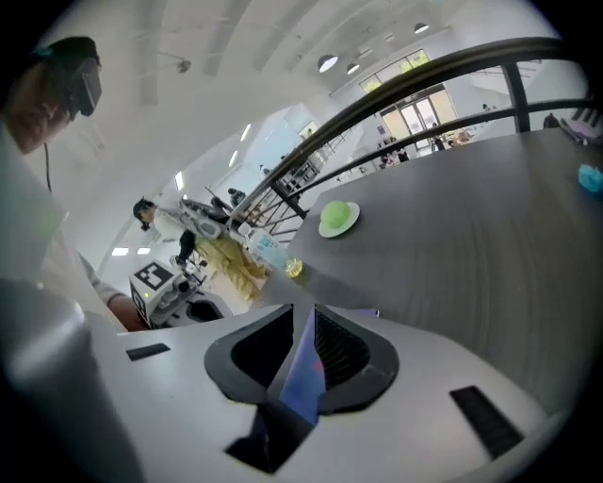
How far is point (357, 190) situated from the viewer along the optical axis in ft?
1.703

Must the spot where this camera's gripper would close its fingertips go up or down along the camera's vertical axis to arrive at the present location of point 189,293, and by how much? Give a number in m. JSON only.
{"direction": "down", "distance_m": 0.047}

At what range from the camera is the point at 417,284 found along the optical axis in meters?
0.192

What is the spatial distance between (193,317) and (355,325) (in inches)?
8.99

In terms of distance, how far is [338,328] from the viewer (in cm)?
7.6

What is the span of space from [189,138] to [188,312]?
2.872 metres

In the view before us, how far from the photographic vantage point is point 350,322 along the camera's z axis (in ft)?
0.249

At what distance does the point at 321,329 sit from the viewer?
9.4 cm

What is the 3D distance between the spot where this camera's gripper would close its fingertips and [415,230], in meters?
0.293

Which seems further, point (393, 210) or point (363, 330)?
point (393, 210)

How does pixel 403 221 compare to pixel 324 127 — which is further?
pixel 324 127

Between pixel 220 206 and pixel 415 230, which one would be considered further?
pixel 220 206

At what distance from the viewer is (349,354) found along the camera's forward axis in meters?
0.066

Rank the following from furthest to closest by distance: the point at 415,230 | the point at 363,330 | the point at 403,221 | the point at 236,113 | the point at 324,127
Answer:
the point at 236,113 > the point at 324,127 > the point at 403,221 > the point at 415,230 > the point at 363,330

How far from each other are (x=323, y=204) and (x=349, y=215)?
0.236 m

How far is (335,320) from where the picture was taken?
3.20 inches

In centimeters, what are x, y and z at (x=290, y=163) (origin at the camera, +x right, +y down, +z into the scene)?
(-6.4, -42.4, 79.4)

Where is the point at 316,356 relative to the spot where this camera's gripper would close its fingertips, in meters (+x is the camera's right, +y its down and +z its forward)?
(0.034, 0.175, 0.114)

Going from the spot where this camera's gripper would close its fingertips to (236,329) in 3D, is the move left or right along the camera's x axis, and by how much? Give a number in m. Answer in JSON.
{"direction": "left", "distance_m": 0.028}

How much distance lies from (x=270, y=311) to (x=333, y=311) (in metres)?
0.044

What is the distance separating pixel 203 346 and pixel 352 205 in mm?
486

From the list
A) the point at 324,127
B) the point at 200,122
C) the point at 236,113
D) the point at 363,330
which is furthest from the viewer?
the point at 236,113

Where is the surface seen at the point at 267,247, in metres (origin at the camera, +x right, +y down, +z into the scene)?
(-0.092, 0.033, 0.373)

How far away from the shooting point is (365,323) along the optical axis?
7.3cm

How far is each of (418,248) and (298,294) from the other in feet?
1.009

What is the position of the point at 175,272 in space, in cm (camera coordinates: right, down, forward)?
(-21.7, 6.4, 19.5)

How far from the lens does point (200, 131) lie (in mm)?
1837
